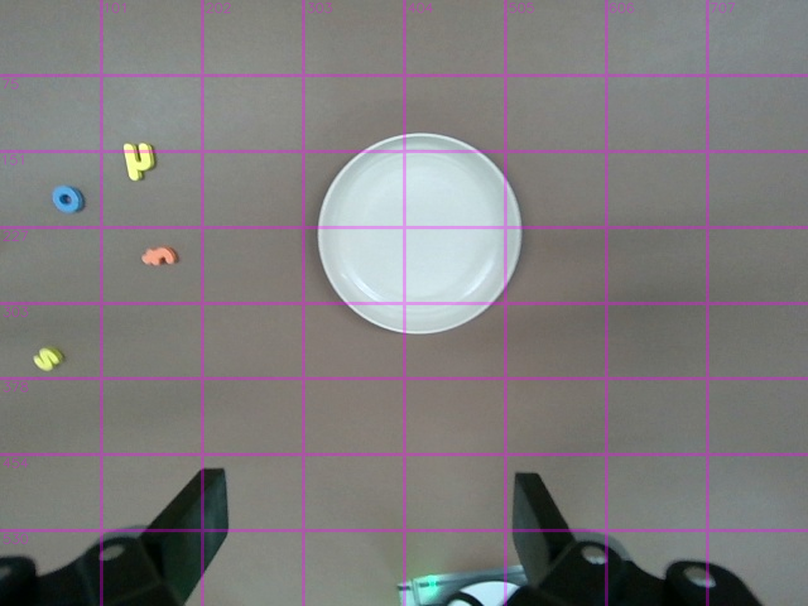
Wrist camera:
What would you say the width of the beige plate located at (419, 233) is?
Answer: roughly 20.1 centimeters
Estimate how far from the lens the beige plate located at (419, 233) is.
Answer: Depth: 49.7 centimeters.
